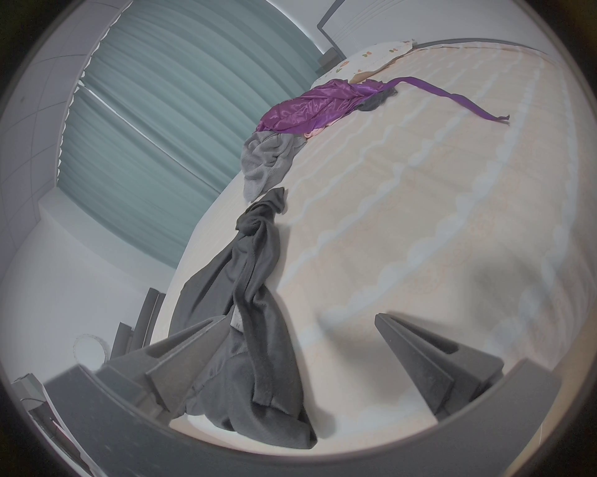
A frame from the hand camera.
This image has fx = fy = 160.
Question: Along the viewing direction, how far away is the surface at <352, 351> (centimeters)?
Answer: about 9.6 centimeters

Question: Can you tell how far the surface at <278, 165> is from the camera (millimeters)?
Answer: about 362 millimeters

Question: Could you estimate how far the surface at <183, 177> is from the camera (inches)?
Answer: about 55.9 inches

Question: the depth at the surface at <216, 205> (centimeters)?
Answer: about 105.6 centimeters

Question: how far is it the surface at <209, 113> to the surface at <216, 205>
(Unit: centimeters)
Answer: about 92.1 centimeters

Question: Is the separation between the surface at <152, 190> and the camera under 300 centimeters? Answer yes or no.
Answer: yes

